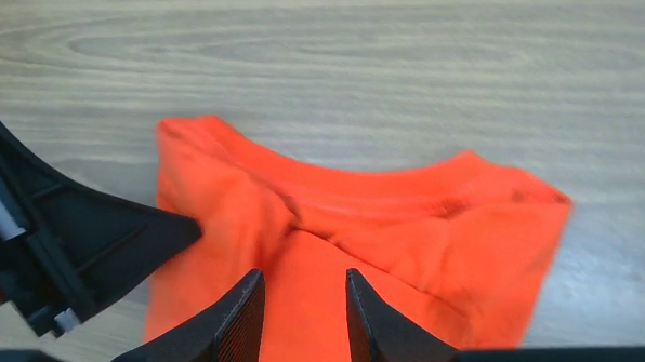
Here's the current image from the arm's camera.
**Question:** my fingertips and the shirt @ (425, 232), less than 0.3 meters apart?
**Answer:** yes

